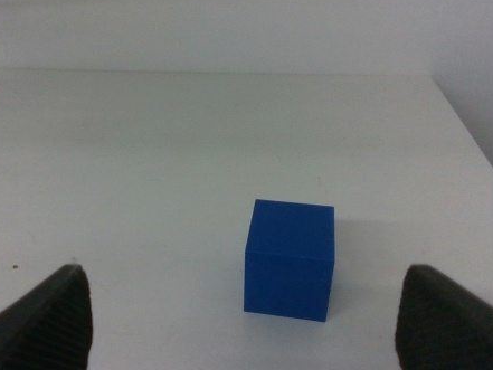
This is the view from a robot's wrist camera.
Do you know how wide the blue cube is? [inches] Round it. Digits only.
2
